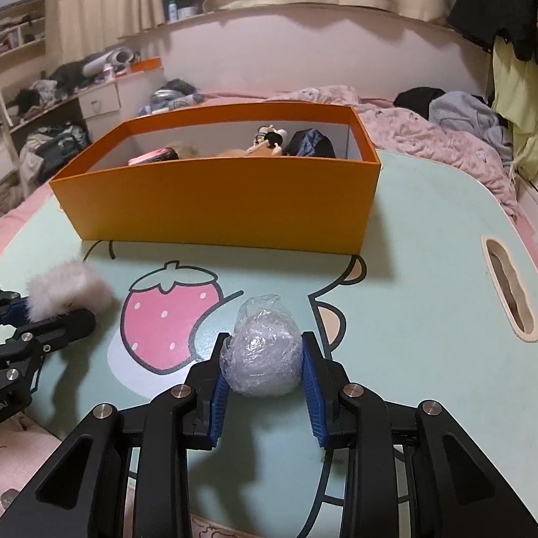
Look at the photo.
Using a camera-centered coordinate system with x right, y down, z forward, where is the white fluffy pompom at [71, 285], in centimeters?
(-11.2, 0.8, 12.2)
